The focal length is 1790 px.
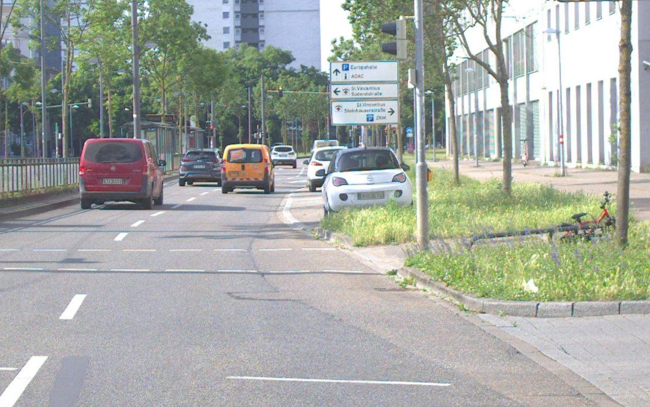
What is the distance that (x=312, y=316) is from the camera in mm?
17141

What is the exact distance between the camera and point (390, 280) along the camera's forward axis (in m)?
21.7

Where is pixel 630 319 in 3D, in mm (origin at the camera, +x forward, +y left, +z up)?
(16052, -2718, -1016)

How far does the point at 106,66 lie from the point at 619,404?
63935 millimetres

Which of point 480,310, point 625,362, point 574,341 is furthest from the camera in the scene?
point 480,310

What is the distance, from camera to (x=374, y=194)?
35224mm

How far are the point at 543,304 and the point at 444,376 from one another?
434 cm

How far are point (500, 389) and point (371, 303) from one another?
267 inches

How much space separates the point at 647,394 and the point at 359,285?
9.67 m

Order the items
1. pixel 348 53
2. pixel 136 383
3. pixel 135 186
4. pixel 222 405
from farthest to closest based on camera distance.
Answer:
pixel 348 53 > pixel 135 186 > pixel 136 383 > pixel 222 405

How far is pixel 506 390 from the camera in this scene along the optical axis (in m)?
11.7

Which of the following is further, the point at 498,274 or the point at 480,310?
the point at 498,274

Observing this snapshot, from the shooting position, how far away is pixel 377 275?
22526 millimetres

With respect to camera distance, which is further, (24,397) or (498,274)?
(498,274)

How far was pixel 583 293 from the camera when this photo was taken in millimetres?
16962

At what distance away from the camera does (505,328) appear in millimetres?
15987

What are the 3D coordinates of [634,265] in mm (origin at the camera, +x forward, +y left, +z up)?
(19018, -3259, -641)

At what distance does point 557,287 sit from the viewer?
17.2m

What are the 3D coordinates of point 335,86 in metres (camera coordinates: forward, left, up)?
(71.64, -0.45, 4.61)

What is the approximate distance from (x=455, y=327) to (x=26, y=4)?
3302cm

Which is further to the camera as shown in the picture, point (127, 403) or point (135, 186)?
point (135, 186)

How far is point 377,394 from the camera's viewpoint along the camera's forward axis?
37.5 feet

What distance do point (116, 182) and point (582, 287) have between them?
29955 mm
